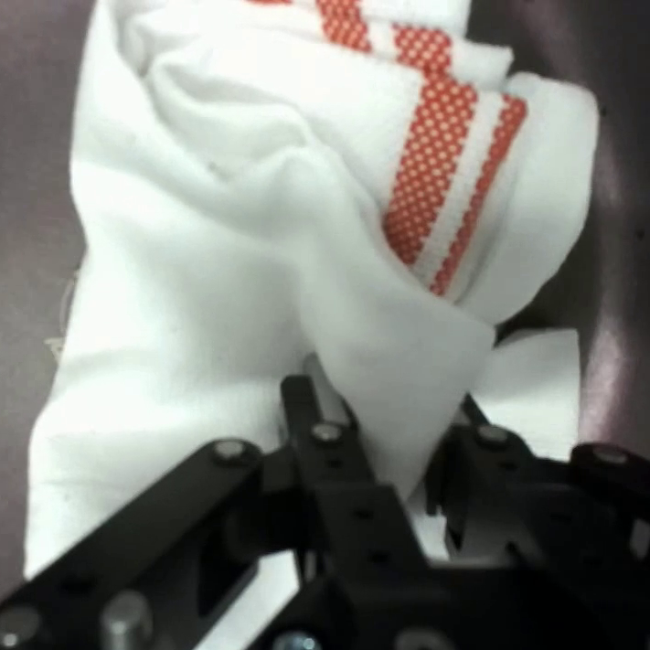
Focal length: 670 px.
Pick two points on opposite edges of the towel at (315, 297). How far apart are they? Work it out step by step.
True size ≈ 9.7 cm
Edges: (81, 267), (498, 322)
Apparent size = √((498 - 81)² + (322 - 267)²) = 421 px
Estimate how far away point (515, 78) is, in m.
0.147
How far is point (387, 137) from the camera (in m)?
0.142
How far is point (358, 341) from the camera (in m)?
0.136
